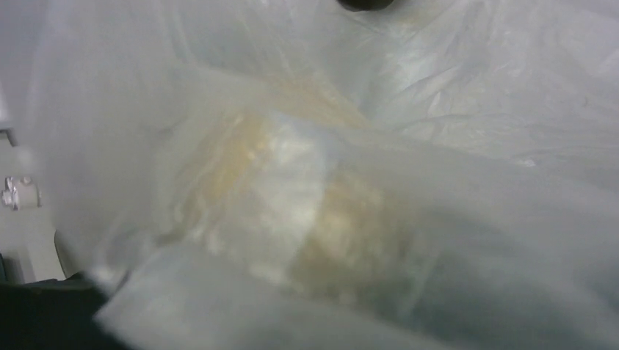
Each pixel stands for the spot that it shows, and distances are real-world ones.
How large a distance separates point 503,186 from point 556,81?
2.95 inches

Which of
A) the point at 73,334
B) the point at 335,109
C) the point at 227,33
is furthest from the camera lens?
the point at 227,33

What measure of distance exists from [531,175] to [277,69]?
0.22 meters

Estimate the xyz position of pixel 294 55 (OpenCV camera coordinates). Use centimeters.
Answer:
(-1.4, -11.2, 29.7)

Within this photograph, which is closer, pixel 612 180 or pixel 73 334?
pixel 73 334

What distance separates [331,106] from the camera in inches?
10.69

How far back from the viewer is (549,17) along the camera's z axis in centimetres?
20.6

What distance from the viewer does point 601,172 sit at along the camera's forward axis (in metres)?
0.19

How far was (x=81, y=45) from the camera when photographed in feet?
1.10

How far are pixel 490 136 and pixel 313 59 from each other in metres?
0.16

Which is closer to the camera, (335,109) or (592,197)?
(592,197)

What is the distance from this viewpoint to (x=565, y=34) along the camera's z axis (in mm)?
202

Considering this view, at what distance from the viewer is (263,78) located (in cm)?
29.8

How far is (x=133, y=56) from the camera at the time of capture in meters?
0.33

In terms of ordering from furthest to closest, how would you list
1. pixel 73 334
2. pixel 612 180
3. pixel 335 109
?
pixel 335 109 → pixel 612 180 → pixel 73 334

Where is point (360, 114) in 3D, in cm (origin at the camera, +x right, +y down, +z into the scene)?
(4.3, -5.1, 27.0)

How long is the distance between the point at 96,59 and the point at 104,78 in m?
0.02

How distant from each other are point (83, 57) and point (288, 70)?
0.738ft

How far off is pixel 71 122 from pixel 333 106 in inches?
10.82

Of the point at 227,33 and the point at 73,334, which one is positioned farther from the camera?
the point at 227,33

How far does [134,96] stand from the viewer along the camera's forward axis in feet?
1.08

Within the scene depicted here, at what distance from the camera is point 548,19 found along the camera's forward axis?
8.13 inches

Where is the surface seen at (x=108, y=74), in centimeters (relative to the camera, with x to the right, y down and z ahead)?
(-21.2, -10.6, 33.1)
